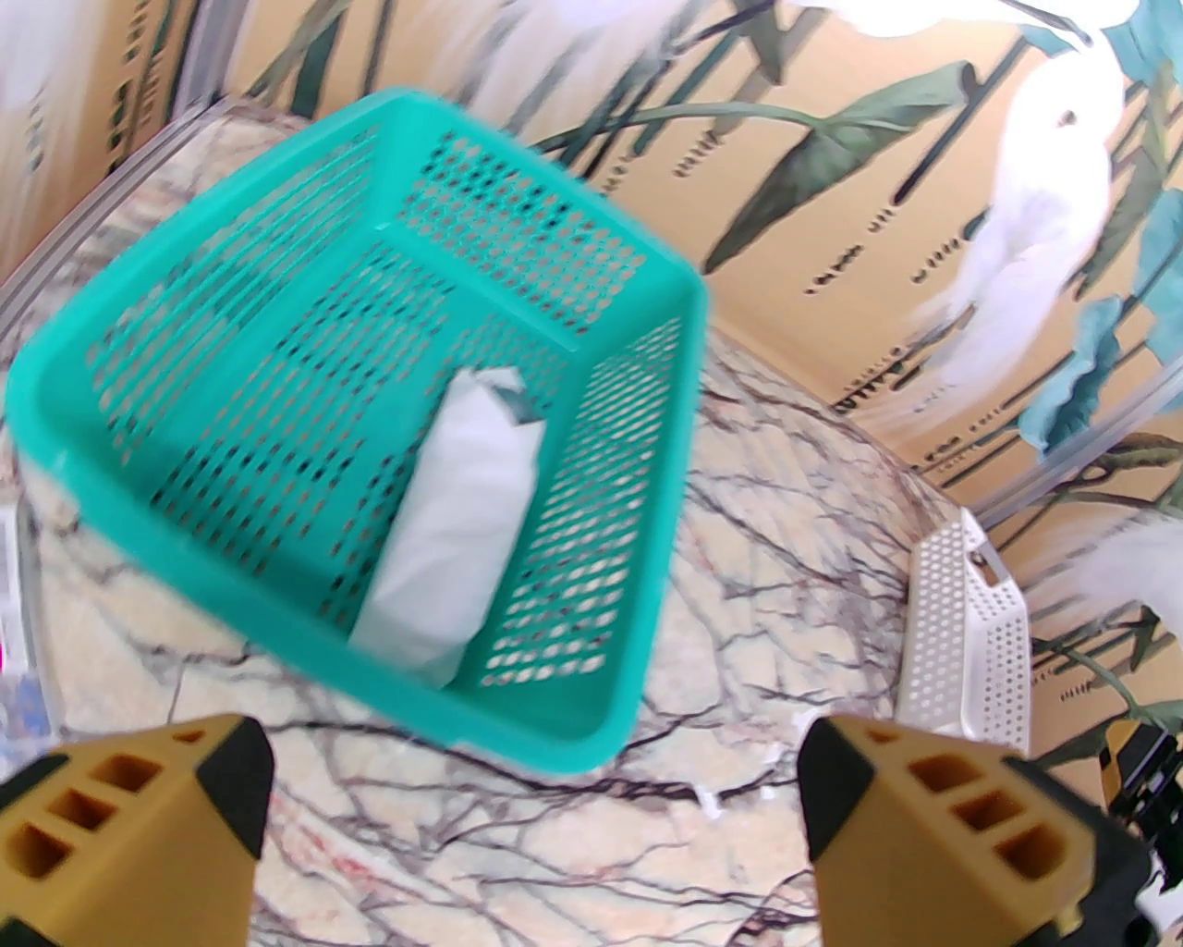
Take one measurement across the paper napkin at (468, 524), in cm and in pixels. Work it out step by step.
Actual size: about 6.1 cm
Opposite edges: (402, 500), (515, 542)
Size in the image = sqrt((515 - 402)^2 + (542 - 500)^2) = 121 px
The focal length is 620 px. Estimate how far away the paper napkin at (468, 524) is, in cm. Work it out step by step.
Depth = focal length * actual size / size in the image = 620 * 6.1 / 121 = 31.3 cm
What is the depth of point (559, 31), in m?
0.405
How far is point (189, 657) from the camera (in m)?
0.230
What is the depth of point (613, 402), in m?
0.377
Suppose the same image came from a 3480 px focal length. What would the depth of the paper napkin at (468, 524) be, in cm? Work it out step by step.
Depth = focal length * actual size / size in the image = 3480 * 6.1 / 121 = 175.4 cm
